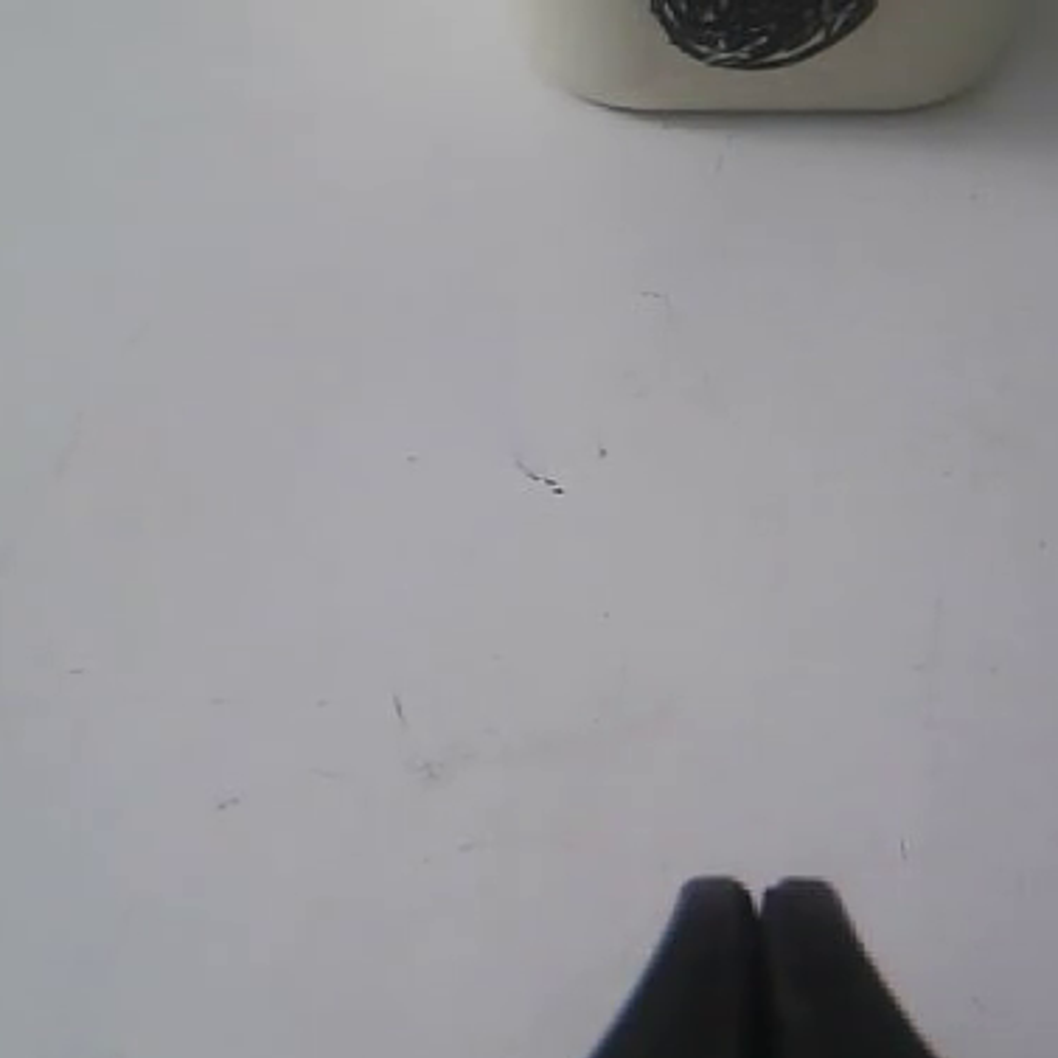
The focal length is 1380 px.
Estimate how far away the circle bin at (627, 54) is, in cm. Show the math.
Real span ≈ 14.2 cm
Edge pixels: (537, 54), (997, 54)
Span in pixels = 997 - 537 = 460 px
Distance from the camera = focal length · real span / span in pixels = 1380 · 14.2 / 460 = 42.6 cm
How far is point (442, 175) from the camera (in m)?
0.40
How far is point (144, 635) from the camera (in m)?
0.27
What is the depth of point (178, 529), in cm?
29.3
